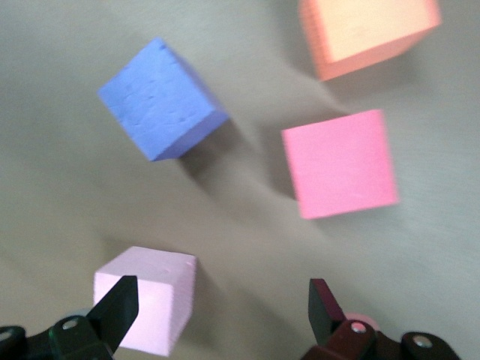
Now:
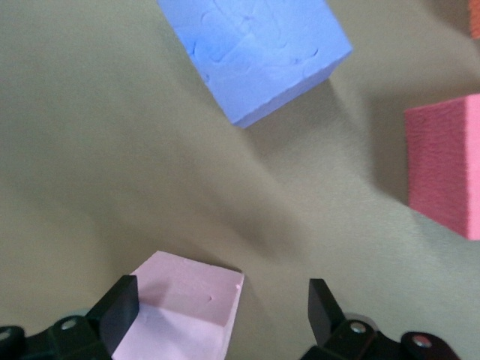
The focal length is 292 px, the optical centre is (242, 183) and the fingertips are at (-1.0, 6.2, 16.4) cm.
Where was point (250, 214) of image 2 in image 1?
[191, 216]
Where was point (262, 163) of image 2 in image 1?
[194, 180]
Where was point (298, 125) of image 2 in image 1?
[215, 151]
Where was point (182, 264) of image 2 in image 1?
[149, 253]
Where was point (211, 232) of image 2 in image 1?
[167, 229]
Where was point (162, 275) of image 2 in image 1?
[134, 260]
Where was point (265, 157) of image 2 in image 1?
[195, 176]
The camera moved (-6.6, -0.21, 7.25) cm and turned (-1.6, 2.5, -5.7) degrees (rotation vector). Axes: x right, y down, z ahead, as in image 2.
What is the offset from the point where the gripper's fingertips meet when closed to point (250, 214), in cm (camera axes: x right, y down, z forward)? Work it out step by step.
Same point in image 1: (191, 216)
Lens distortion: small
Corrected for the turn = (191, 216) rotated by (1.6, -2.5, 5.7) degrees = (175, 202)
Shift in x = 175 - 250 = -75 px
Pixels from centre = 175 - 242 = -67 px
Depth = (focal length * move right - pixels from centre * move ahead) / shift = (292 * (-6.6) - (-67) * 7.25) / (-75) = (-1927.2 - (-485.75)) / (-75) = -1441.45 / (-75) = 19.2 cm
Right of the camera = (x - centre x) * depth / focal length = (250 - 242) * 19.2 / 292 = 0.5 cm
Down from the camera = (y - centre y) * depth / focal length = (214 - 183) * 19.2 / 292 = 2.0 cm
Offset = (right, down, depth) - fingertips = (0.5, 2.0, 19.2) - (-1.0, 6.2, 16.4) = (1.5, -4.2, 2.8) cm
Would closing now pinch that exact spot? no
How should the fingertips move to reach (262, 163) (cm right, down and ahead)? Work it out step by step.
Same point in image 1: (194, 180)
Lens distortion: small
Corrected for the turn = (194, 180) rotated by (1.6, -2.5, 5.7) degrees = (182, 166)
Shift in x = 182 - 262 = -80 px
Pixels from centre = 182 - 242 = -60 px
Depth = (focal length * move right - pixels from centre * move ahead) / shift = (292 * (-6.6) - (-60) * 7.25) / (-80) = (-1927.2 - (-435)) / (-80) = -1492.2 / (-80) = 18.7 cm
Right of the camera = (x - centre x) * depth / focal length = (262 - 242) * 18.7 / 292 = 1.3 cm
Down from the camera = (y - centre y) * depth / focal length = (163 - 183) * 18.7 / 292 = -1.3 cm
Offset = (right, down, depth) - fingertips = (1.3, -1.3, 18.7) - (-1.0, 6.2, 16.4) = (2.3, -7.5, 2.3) cm
Would closing now pinch that exact spot? no
